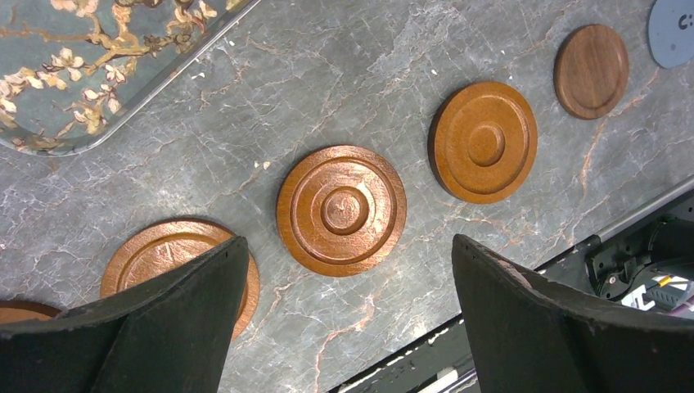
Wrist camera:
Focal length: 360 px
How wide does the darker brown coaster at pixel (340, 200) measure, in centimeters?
I'd put it at 10.8 cm.
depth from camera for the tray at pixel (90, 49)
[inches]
The tray at pixel (90, 49) sits about 9.0 in away.
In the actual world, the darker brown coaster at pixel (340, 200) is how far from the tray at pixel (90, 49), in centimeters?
Roughly 19.9 cm.
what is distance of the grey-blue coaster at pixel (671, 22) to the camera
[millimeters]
About 368 mm.
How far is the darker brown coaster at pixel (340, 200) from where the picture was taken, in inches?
Somewhere near 11.4 in.
